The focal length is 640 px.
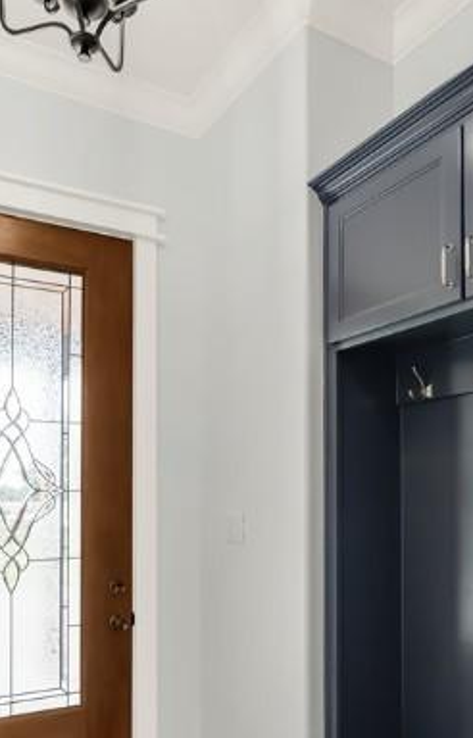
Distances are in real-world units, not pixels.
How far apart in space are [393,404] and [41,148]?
1.56m

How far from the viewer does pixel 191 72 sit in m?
2.66

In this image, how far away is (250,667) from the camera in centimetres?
215

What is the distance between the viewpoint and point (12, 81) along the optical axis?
2.44 metres

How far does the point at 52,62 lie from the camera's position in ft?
8.15

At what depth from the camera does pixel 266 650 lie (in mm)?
2083

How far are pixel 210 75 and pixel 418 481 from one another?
1728 mm

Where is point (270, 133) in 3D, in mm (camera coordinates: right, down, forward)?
(108, -794, 2434)

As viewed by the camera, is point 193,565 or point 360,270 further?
point 193,565

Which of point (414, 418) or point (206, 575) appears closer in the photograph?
point (414, 418)

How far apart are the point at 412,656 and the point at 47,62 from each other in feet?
7.91

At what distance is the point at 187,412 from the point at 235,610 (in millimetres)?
810

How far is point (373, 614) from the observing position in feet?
6.49

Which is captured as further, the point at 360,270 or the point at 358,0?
the point at 358,0

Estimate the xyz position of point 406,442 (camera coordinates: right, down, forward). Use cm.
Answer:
(55, 26, 212)

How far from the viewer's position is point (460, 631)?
1.84m

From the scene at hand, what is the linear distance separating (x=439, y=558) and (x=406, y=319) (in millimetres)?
732

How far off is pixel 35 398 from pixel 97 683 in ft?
3.54

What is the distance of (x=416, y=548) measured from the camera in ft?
6.63

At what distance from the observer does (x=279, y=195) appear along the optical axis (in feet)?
7.69

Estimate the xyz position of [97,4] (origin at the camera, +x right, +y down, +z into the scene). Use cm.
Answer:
(-29, -71, 141)
